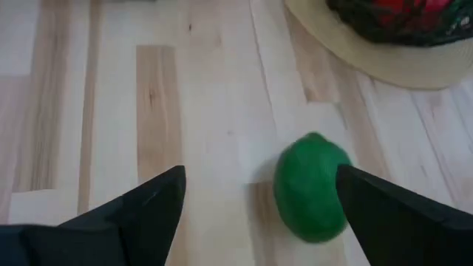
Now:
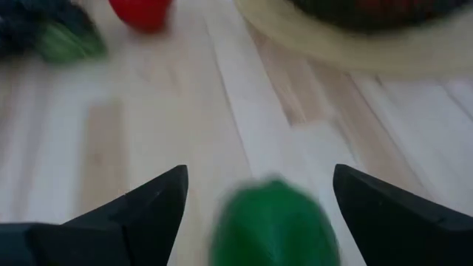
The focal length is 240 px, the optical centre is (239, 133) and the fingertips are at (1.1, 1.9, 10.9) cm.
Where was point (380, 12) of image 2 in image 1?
[393, 29]
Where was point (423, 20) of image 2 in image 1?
[415, 43]
